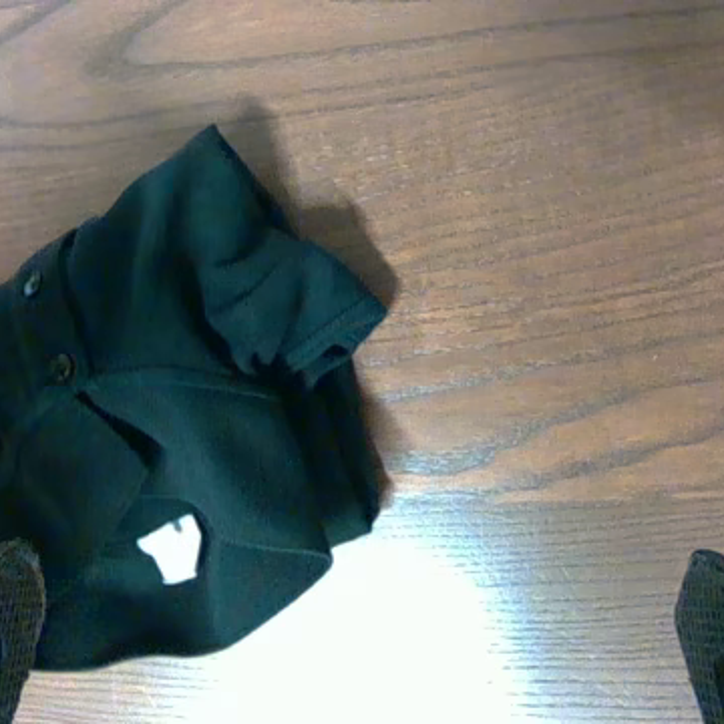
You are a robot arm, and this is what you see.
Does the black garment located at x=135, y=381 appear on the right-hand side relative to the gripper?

Nope

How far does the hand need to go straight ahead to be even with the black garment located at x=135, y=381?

0.171 meters

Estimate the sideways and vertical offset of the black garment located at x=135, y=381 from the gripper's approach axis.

Left: 0.094 meters / down: 0.050 meters

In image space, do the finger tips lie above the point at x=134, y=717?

Yep

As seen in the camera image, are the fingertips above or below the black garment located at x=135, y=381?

Below

